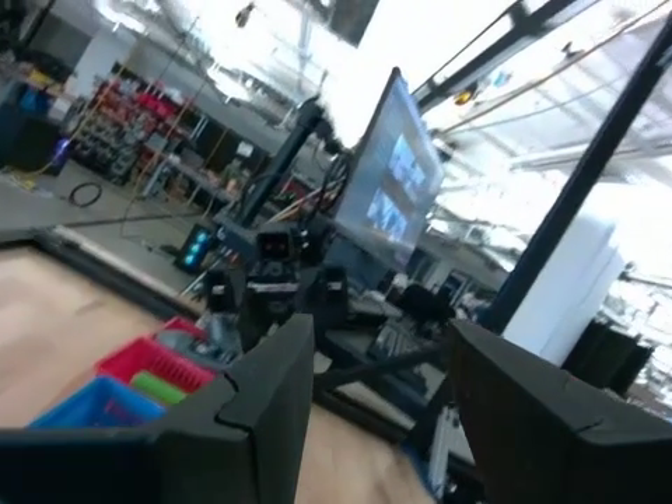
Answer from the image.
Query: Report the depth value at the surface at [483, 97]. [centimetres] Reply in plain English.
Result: The z-distance from the camera to the surface at [483, 97] is 361.3 cm.
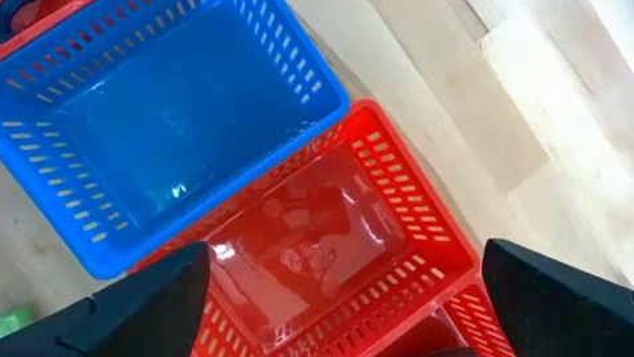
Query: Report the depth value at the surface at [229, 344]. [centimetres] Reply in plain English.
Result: The z-distance from the camera to the surface at [229, 344] is 24.7 cm.
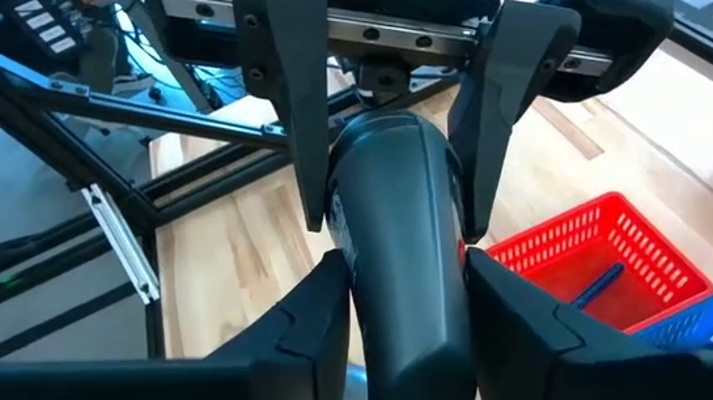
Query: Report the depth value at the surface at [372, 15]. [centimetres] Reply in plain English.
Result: The z-distance from the camera to the surface at [372, 15] is 15.9 cm.
